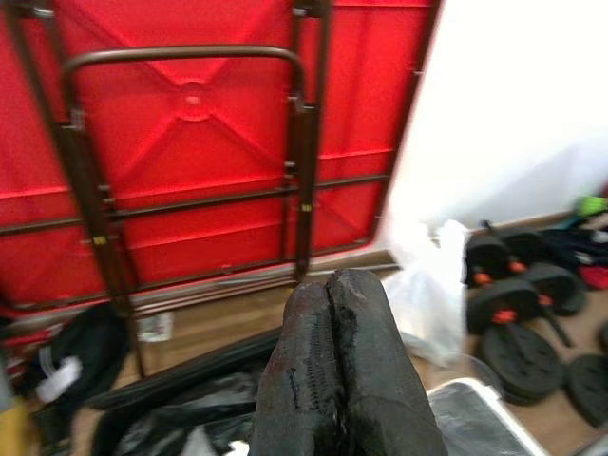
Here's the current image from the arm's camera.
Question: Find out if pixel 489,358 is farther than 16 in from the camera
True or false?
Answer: True

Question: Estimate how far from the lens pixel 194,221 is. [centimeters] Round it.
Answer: Pixel 194,221 sits about 80 cm away.

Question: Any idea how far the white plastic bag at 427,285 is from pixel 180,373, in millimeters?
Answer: 633 mm

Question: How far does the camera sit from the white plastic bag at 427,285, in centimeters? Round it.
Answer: Close to 98 cm.

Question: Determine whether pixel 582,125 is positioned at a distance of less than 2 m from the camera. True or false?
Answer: True

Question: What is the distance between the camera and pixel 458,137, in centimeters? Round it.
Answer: Somewhere near 102 cm.

